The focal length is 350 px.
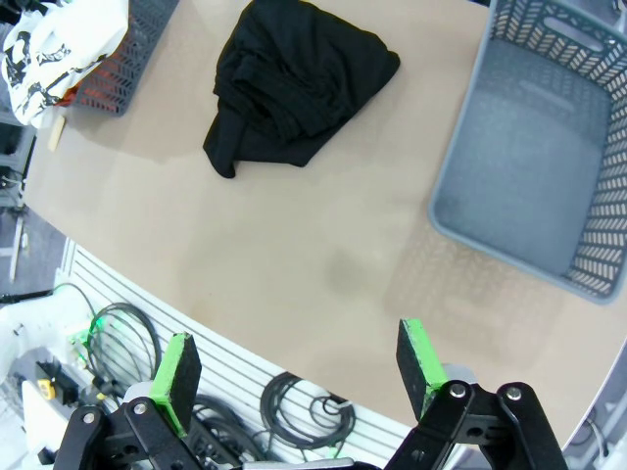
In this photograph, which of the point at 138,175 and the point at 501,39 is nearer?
the point at 501,39

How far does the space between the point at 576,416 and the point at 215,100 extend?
2.376ft

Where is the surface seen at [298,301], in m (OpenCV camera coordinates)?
(-0.022, 0.078, 0.478)

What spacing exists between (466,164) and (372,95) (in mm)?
147

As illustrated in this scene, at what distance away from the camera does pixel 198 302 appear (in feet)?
1.703

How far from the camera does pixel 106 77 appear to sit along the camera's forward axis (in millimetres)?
471

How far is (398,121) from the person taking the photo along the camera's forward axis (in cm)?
43.5

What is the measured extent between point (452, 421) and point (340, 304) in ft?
1.253

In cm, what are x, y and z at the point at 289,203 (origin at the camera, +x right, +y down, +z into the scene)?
(-3.4, -5.4, 47.6)

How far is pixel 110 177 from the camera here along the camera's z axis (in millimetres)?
562

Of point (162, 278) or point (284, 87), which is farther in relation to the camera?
point (162, 278)

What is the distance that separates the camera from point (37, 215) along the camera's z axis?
183.4 centimetres

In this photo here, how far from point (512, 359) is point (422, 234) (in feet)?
0.688

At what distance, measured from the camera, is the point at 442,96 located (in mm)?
418

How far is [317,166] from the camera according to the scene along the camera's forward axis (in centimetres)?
46.4

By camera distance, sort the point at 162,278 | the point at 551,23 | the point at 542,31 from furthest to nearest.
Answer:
the point at 162,278 > the point at 542,31 > the point at 551,23

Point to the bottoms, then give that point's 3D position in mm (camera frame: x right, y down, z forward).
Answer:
(295, 83), at (-25, -201, 422)

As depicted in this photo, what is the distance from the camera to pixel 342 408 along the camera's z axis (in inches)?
23.53
